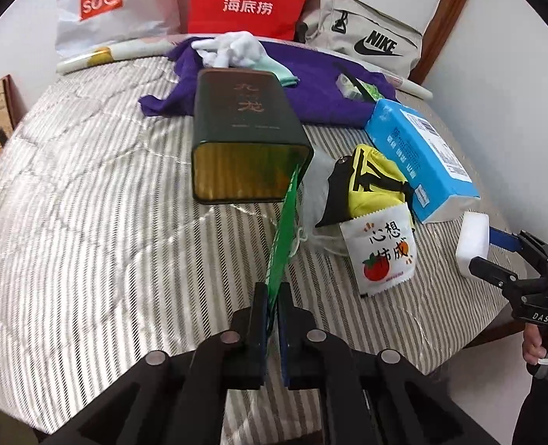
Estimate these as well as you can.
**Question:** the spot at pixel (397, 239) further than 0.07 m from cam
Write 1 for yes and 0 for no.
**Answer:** 1

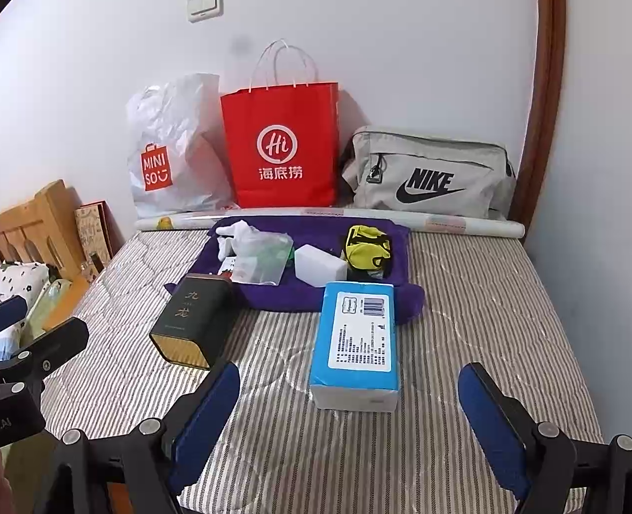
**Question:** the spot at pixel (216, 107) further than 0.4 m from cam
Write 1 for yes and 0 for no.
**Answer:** 1

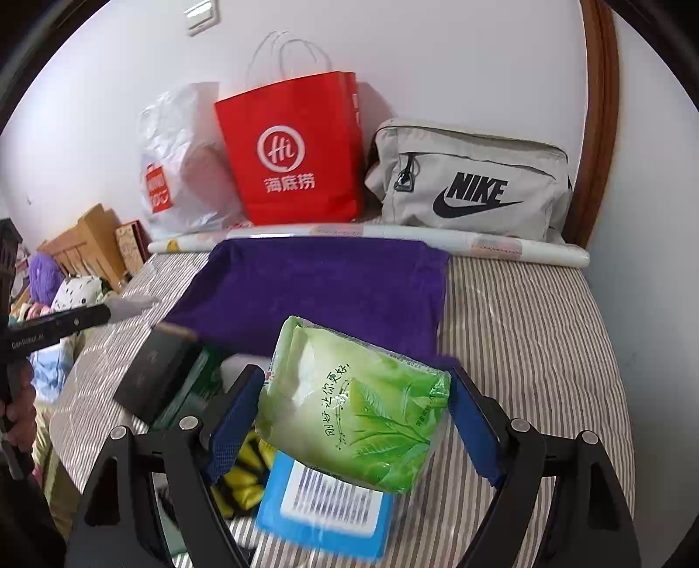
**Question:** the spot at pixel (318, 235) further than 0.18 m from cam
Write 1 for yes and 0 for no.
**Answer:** 1

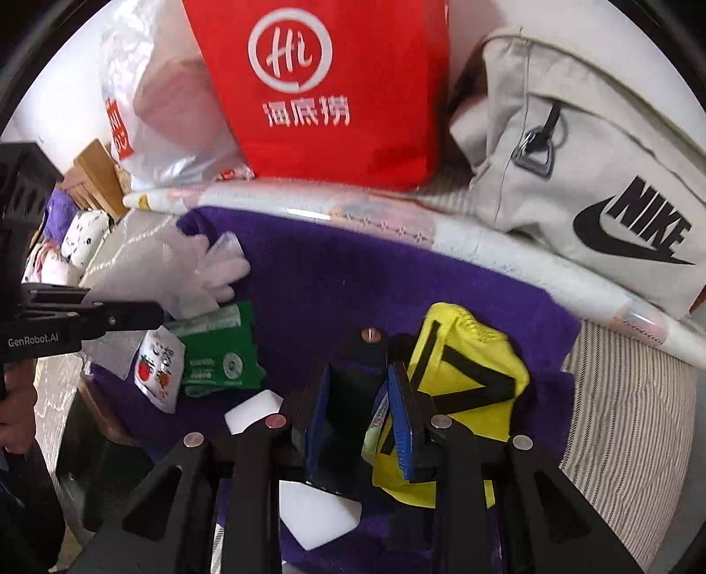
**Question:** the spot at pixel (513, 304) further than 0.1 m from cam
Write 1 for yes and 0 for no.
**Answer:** 1

